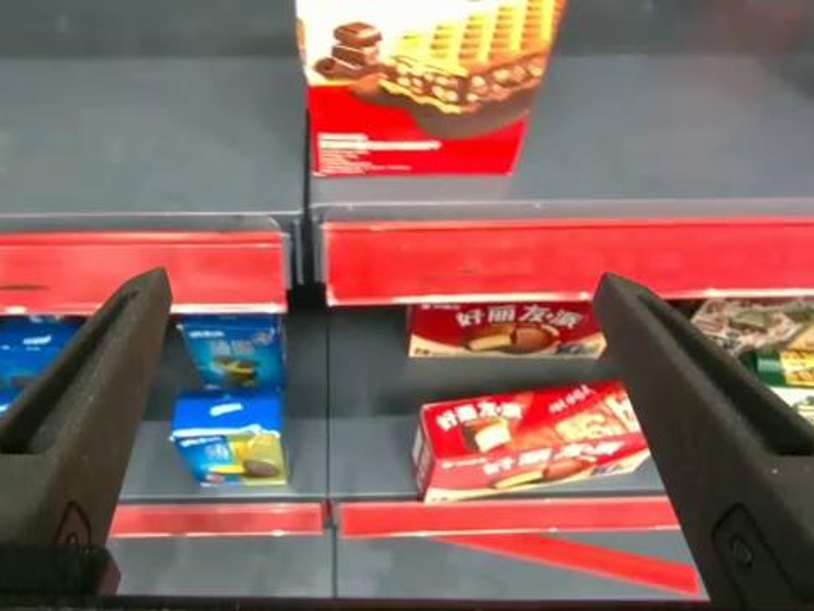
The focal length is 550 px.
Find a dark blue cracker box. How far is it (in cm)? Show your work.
Pixel: (234, 341)
Edges: (191, 352), (284, 350)
Size in pixels = √((284 - 191)² + (352 - 350)²) = 93 px
Actual size ≈ 9.1 cm
Distance from the camera = focal length · actual size / size in pixels = 550 · 9.1 / 93 = 53.8 cm
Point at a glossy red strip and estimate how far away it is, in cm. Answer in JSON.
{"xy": [577, 557], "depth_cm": 84.2}
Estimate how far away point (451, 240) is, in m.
0.240
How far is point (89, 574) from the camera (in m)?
0.063
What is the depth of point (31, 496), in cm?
6.9
